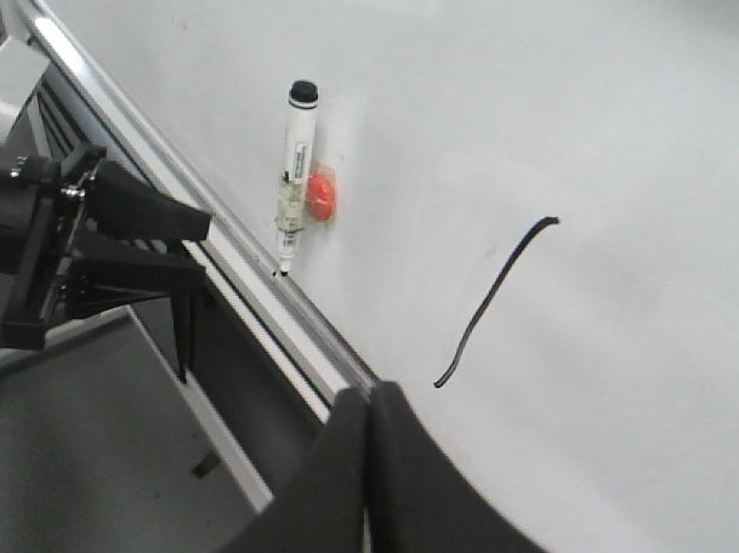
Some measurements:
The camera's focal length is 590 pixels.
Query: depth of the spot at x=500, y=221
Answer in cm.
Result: 25.1 centimeters.
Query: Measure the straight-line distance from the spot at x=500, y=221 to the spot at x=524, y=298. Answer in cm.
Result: 3.6 centimeters.
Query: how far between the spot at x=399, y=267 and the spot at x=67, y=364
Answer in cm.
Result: 123.9 centimeters.
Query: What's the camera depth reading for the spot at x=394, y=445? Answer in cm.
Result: 8.8 centimeters.
